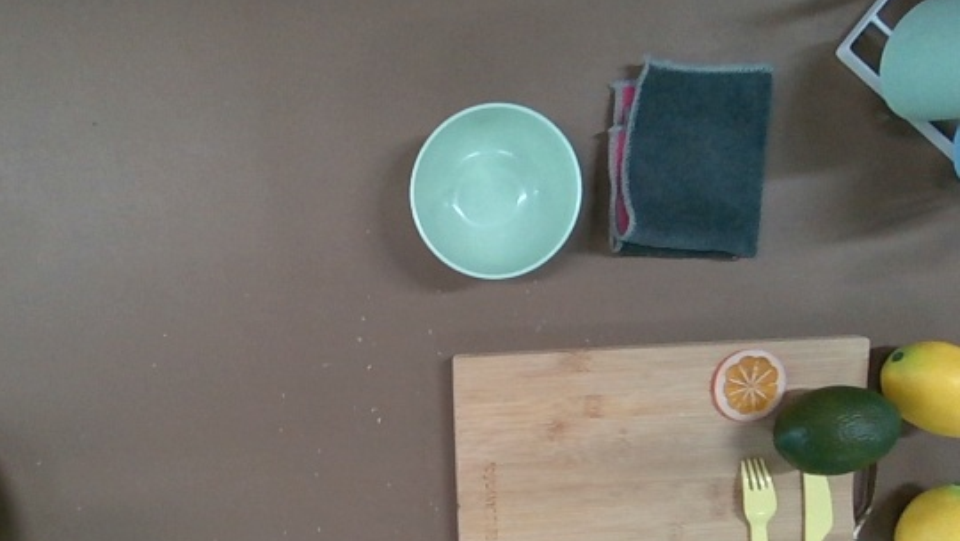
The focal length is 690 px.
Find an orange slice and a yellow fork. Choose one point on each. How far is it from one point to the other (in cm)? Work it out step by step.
Orange slice: pixel (749, 385), depth: about 54.1 cm
Yellow fork: pixel (760, 504), depth: about 55.3 cm
Gap in the image plane: about 9.8 cm
Depth gap = 55.3 - 54.1 = 1.2 cm
Distance = sqrt(gap in the image plane^2 + depth gap^2) = sqrt(9.8^2 + 1.2^2) = 9.9 cm
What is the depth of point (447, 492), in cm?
57.7
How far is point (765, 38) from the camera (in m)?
0.510
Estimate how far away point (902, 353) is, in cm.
52.7
